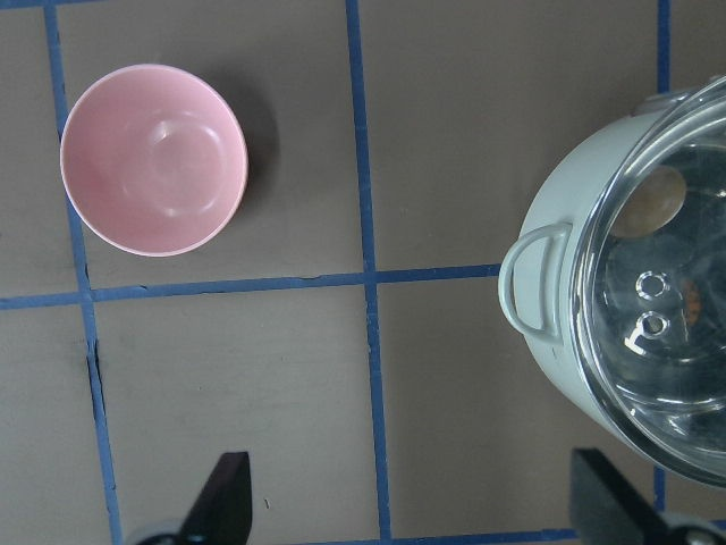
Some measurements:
Measured only along the gripper's pointing direction, how far away from the fingertips is the lid at (649, 278)? Measure in m. -> 0.235
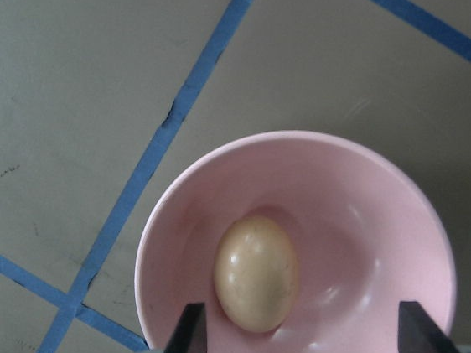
Measured only along the gripper's pointing direction, how far away from the fingertips is the pink bowl at (373, 248)? Measure in m. -> 0.040
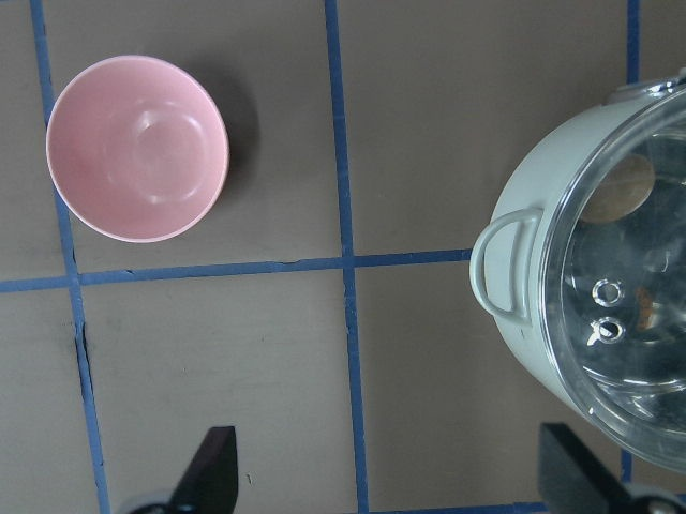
Measured only along the gripper's pointing direction, how far away from the fingertips is the pink bowl at (136, 147)? Measure in m. -> 0.262
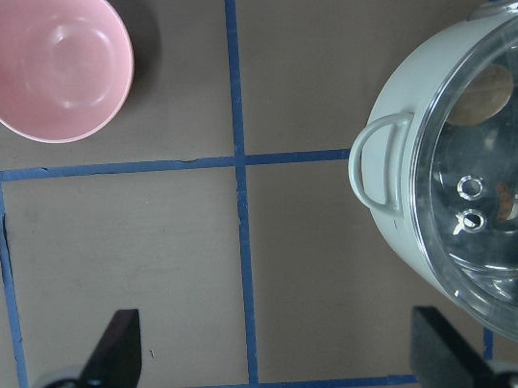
Measured only along the gripper's pointing direction, how far away from the fingertips is the pink bowl at (53, 51)? Measure in m. -> 0.264
